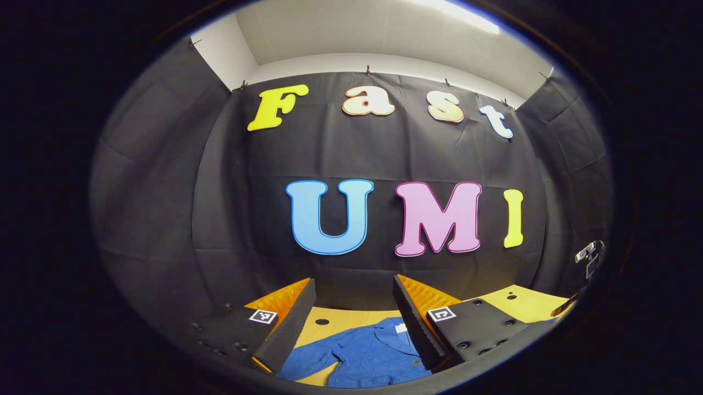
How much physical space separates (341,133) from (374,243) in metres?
0.522

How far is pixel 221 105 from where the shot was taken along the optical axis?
2.166 ft

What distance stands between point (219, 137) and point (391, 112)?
0.854 metres

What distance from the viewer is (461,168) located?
0.586 m

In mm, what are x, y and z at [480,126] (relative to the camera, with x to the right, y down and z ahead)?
(612, -402, 594)

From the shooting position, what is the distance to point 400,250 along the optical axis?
597 millimetres

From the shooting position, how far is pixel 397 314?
22.35 inches

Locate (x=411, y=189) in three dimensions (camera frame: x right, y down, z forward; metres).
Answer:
(0.218, -0.047, 0.613)

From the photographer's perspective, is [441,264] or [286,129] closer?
[441,264]

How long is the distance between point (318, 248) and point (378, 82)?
957mm

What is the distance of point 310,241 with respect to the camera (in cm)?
64.2

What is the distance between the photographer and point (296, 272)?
66.0 centimetres

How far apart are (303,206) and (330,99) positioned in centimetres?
58.4

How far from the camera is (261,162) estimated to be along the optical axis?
2.225 feet

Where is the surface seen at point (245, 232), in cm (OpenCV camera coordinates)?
(-47.8, 16.4, 67.7)

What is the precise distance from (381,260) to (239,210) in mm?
653

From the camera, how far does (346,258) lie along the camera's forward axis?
63.2 centimetres

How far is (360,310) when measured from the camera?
24.92 inches

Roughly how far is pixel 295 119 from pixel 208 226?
676 mm

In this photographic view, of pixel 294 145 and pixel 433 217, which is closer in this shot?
pixel 433 217

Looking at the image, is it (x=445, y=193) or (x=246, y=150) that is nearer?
(x=445, y=193)
